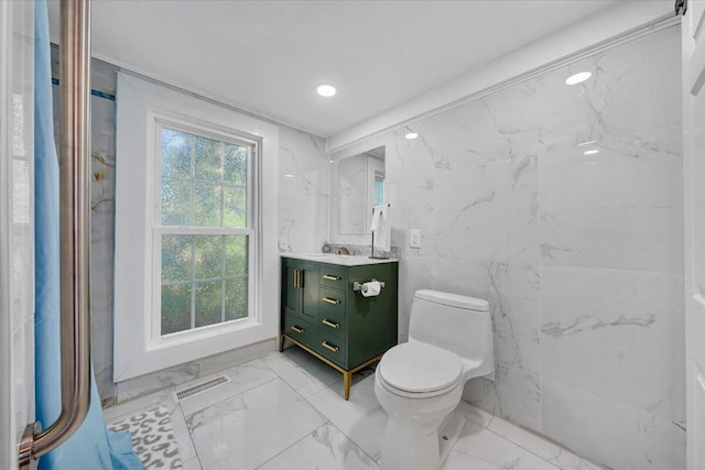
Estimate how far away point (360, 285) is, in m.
1.835
